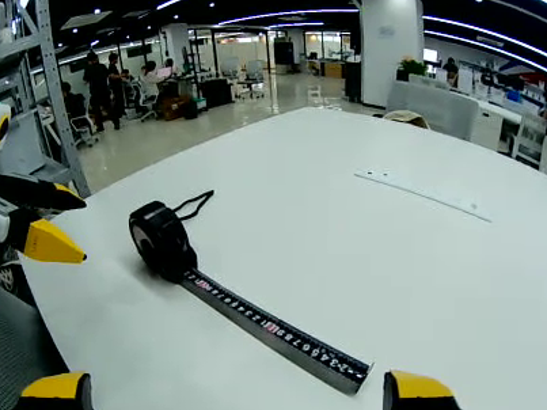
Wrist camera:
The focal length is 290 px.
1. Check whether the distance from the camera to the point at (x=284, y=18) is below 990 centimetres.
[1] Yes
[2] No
1
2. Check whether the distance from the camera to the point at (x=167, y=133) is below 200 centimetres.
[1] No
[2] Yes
1
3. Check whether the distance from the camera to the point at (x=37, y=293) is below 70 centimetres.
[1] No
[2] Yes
2
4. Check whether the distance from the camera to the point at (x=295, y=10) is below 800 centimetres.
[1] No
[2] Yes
2
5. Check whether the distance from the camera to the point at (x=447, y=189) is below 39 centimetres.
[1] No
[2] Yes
1
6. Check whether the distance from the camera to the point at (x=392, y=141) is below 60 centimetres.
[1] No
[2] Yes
1
